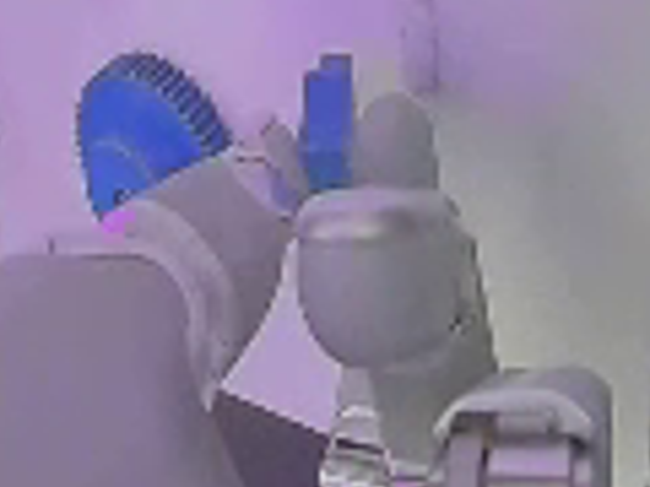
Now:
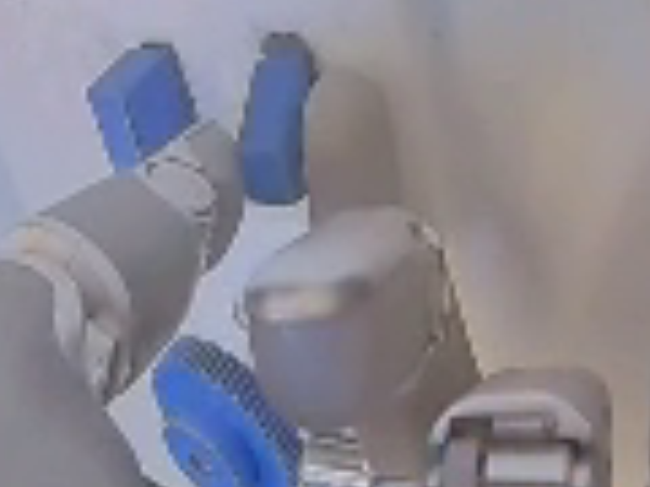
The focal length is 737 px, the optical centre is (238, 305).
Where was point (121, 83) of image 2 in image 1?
out of view
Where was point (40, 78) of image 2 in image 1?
out of view
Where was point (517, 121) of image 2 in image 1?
out of view
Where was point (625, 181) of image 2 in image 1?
out of view
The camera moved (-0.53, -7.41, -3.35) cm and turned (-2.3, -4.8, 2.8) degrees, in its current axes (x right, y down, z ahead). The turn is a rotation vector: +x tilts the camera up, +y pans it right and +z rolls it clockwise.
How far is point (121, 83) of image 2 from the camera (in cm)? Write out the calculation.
In image 1: out of view, so can't triangulate
Estimated depth ~ 14.7 cm
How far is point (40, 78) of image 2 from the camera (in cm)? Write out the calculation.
In image 1: out of view, so can't triangulate
Estimated depth ~ 20.2 cm
